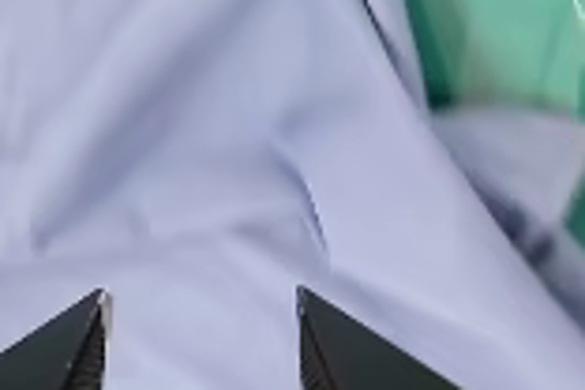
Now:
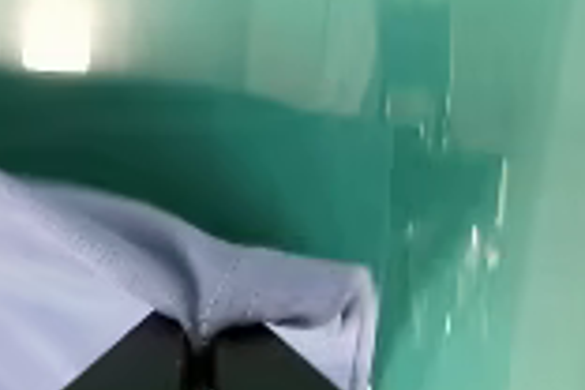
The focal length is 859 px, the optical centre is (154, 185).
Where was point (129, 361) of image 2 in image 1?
on the gripper
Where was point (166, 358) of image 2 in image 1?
on the gripper
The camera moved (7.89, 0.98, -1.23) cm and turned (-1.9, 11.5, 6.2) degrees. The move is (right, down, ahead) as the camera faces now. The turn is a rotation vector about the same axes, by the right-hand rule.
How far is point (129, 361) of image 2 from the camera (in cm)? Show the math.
Match in image 1: it moves with the camera, so can't triangulate
Depth by eye ~ 13.2 cm
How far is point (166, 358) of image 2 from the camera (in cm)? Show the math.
Match in image 1: it moves with the camera, so can't triangulate
Depth by eye ~ 13.4 cm
